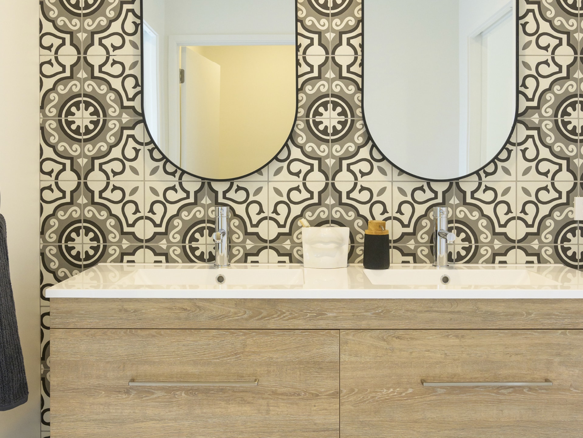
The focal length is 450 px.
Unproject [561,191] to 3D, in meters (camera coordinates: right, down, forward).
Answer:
(0.95, -0.10, 1.57)

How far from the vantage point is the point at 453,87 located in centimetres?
156

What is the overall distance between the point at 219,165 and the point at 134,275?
0.47 meters

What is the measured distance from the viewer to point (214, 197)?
160 centimetres

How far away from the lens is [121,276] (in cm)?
139

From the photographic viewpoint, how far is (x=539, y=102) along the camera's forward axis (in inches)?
61.6

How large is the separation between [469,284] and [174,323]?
917 millimetres

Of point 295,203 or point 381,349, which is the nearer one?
point 381,349

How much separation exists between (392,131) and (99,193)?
1.05 meters

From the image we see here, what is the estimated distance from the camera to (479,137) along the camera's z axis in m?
1.56

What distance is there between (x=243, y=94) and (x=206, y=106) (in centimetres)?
14

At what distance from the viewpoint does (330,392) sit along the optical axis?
1148 millimetres

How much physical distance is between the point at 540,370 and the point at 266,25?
1.35 meters

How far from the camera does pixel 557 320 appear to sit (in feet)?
3.73

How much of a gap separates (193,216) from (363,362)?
0.80 metres

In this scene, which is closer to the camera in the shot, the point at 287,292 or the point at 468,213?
the point at 287,292

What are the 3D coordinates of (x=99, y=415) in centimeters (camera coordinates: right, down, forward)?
(-49, 50, 115)

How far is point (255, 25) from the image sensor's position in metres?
1.56

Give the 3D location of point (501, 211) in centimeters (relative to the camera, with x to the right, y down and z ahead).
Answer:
(74, -3, 158)

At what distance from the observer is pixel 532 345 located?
1.14 m

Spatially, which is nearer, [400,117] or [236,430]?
[236,430]
